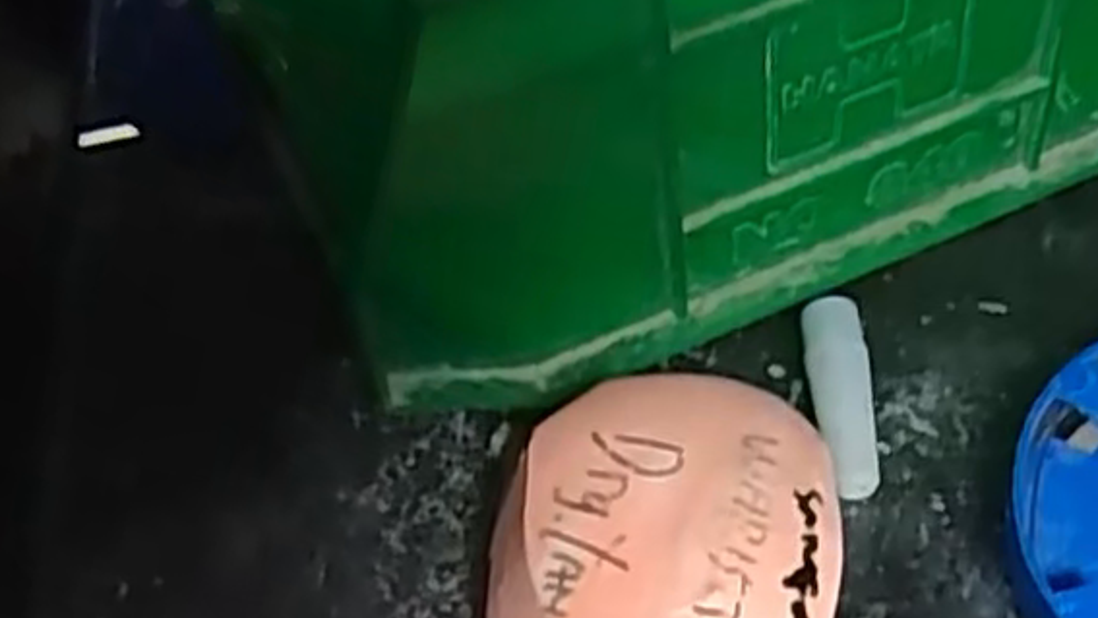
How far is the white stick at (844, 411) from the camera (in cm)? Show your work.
Edge pixels: (825, 296), (860, 502)
Real size ≈ 3.6 cm
Size in the image = sqrt((860 - 825)^2 + (502 - 296)^2) = 209 px
Focal length ≈ 1320 px
Distance = focal length * real size / size in the image = 1320 * 3.6 / 209 = 22.7 cm
